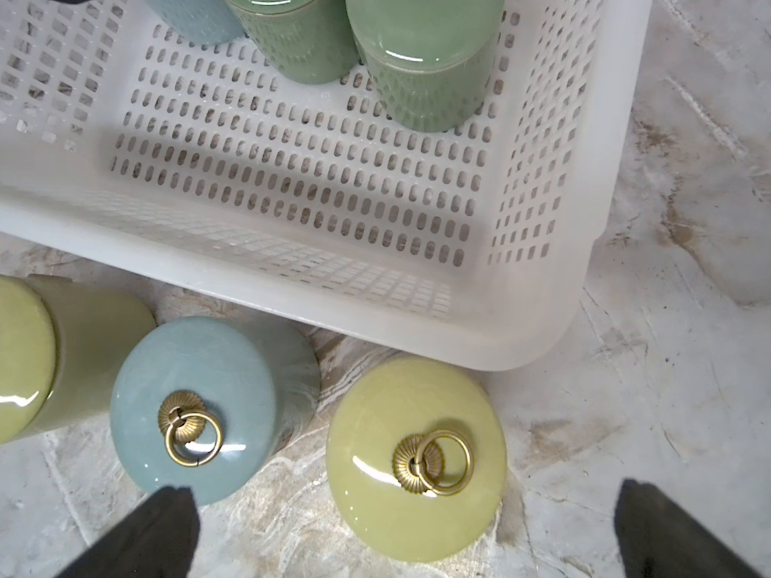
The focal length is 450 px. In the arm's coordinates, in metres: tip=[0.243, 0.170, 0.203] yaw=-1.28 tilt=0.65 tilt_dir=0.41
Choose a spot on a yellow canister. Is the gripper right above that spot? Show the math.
Yellow canister: at (415, 409)
Where the gripper would land: (431, 426)
Error right in the picture ≈ -0.007 m
Error up in the picture ≈ 0.005 m
Picture right, in the arm's axes = (cos(yaw), sin(yaw)) = (cos(-1.28), sin(-1.28)) = (0.287, -0.958)
Picture up, in the arm's axes = (-sin(yaw), cos(yaw)) = (0.958, 0.287)
Move = error right × picture right + error up × picture up = -0.007 × (0.287, -0.958) + 0.005 × (0.958, 0.287) = (0.003, 0.008) m
Target = tip + move = (0.243, 0.170) + (0.003, 0.008) = (0.246, 0.178) m
Length of the move = √(0.003² + 0.008²) = 0.009 m
Lined up (within 0.02 m)? 0.009 < 0.02, so yes
